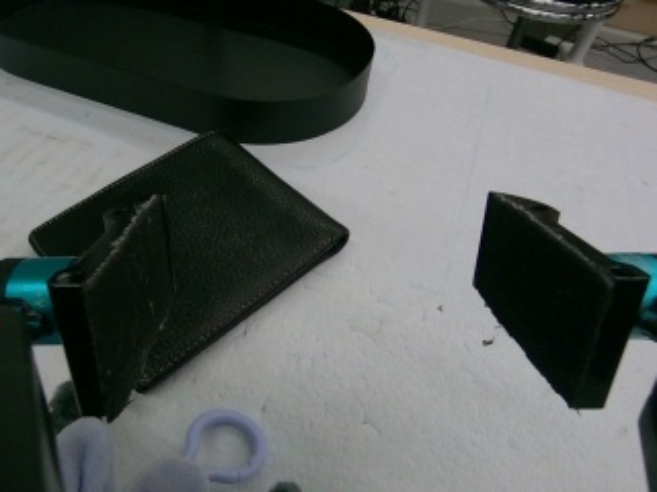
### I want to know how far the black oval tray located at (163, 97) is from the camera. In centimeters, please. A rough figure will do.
The black oval tray located at (163, 97) sits 26 centimeters from the camera.

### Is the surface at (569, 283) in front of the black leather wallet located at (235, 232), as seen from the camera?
Yes.

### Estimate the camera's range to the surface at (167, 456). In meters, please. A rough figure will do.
Measured from the camera, the surface at (167, 456) is 0.15 meters away.

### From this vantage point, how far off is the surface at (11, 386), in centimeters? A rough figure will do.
The camera is separated from the surface at (11, 386) by 5 centimeters.

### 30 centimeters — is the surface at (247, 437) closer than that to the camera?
Yes.

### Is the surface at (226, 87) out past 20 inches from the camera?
No.

